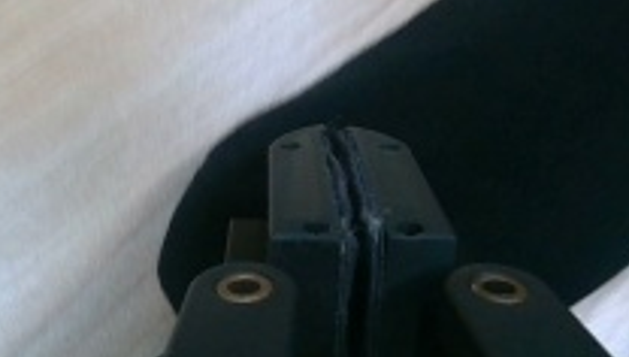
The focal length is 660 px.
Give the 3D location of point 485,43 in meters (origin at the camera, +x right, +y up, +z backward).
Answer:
(0.041, 0.032, -0.160)

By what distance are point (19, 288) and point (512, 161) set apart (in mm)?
106

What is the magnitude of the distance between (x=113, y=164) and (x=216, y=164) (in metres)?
0.02

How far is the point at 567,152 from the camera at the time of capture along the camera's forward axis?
152 millimetres

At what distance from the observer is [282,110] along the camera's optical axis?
14.4 cm

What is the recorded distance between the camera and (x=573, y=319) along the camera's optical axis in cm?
7.2

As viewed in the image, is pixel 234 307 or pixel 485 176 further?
pixel 485 176

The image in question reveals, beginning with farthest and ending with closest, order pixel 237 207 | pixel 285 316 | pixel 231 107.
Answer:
1. pixel 231 107
2. pixel 237 207
3. pixel 285 316

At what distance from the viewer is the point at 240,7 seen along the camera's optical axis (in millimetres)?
153

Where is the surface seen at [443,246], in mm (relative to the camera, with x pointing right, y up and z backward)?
(15, -8, -81)

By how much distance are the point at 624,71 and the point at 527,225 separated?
2.01 inches

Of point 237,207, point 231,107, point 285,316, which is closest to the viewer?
point 285,316

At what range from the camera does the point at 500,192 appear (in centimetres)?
14.4

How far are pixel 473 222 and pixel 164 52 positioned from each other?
7.6 cm

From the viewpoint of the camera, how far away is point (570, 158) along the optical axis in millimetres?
152

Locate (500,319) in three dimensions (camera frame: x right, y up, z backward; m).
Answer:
(0.020, -0.015, -0.071)

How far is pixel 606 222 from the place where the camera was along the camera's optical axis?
0.482 feet

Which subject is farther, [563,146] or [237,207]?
[563,146]

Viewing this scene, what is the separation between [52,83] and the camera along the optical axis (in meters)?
0.14

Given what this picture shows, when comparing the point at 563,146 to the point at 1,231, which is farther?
the point at 563,146

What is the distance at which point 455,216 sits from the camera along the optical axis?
130 millimetres

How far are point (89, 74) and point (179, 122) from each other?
0.076ft

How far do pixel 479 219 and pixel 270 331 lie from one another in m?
0.08
